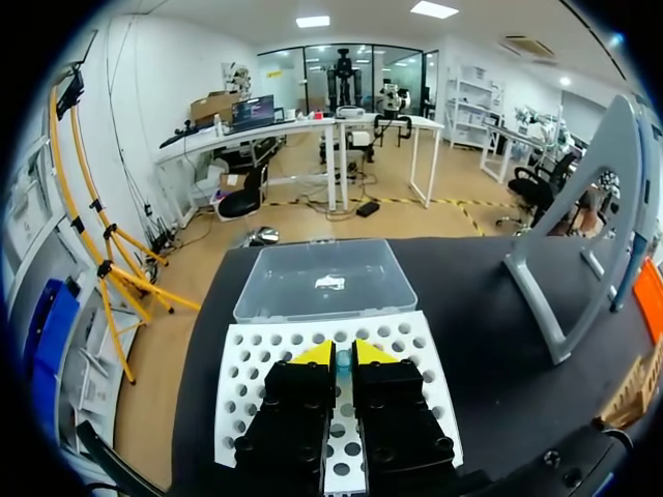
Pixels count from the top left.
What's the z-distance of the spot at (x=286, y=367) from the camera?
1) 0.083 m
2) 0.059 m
1) 0.083 m
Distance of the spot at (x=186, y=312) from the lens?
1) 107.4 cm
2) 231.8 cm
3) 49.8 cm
1) 107.4 cm
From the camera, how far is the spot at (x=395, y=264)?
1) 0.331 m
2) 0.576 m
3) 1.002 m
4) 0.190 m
4) 0.190 m
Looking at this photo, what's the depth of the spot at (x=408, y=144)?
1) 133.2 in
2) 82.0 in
1) 133.2 in
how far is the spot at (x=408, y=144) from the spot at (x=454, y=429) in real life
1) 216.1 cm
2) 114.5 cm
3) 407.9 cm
3) 407.9 cm
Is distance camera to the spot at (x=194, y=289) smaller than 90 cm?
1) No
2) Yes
1) No
